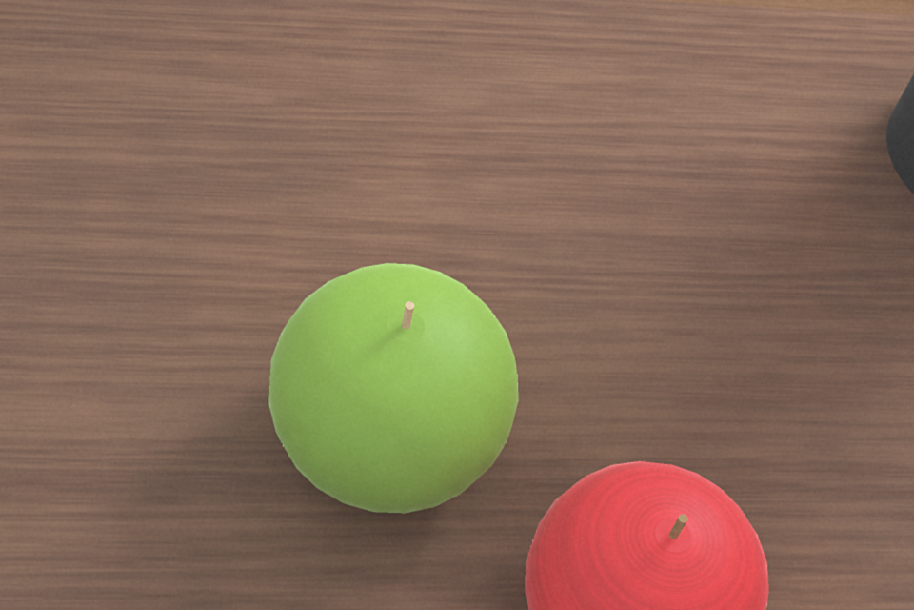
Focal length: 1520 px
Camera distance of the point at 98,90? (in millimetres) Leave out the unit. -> 540
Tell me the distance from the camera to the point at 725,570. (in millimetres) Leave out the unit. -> 401
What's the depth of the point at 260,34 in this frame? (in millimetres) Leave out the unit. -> 565
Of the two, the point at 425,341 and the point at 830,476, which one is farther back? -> point at 830,476
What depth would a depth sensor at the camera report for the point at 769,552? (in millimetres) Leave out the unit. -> 473
